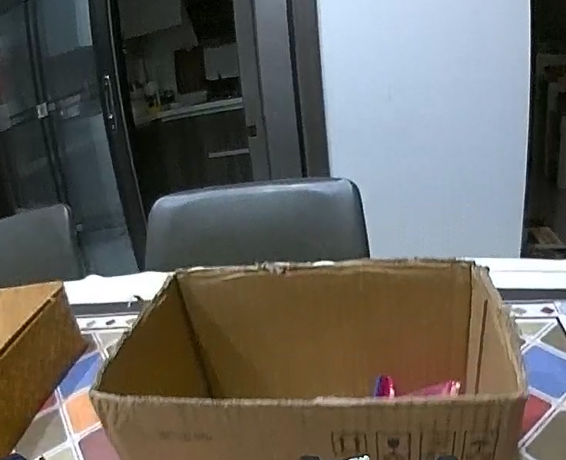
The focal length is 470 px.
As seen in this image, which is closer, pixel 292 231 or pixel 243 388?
pixel 243 388

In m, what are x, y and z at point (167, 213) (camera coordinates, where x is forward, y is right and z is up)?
(0.796, -0.196, 0.033)

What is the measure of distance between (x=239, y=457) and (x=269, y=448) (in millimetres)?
19

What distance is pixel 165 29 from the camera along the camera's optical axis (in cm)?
348.6

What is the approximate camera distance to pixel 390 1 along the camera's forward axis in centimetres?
120.5

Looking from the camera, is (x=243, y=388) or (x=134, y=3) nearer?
(x=243, y=388)

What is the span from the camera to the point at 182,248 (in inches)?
30.88

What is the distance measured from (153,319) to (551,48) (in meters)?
4.008

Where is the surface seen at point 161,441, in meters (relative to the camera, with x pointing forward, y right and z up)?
(0.234, -0.070, -0.109)

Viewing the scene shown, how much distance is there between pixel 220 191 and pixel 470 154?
2.766 ft

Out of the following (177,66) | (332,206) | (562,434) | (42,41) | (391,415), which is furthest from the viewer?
(177,66)

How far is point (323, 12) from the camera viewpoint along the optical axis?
125.7 cm

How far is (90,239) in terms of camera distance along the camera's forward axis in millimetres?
1869

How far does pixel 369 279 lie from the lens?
332 millimetres

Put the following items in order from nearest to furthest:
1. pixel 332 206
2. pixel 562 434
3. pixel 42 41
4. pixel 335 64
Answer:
pixel 562 434 < pixel 332 206 < pixel 335 64 < pixel 42 41

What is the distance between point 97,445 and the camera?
1.332ft

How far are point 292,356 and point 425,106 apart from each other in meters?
1.102

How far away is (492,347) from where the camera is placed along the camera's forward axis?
0.857ft

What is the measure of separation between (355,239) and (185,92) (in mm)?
3433

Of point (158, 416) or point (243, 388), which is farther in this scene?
point (243, 388)

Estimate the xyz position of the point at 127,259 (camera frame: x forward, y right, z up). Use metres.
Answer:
(1.880, -0.638, -0.096)

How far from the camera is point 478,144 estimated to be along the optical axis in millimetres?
1292

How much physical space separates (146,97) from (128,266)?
2316 millimetres
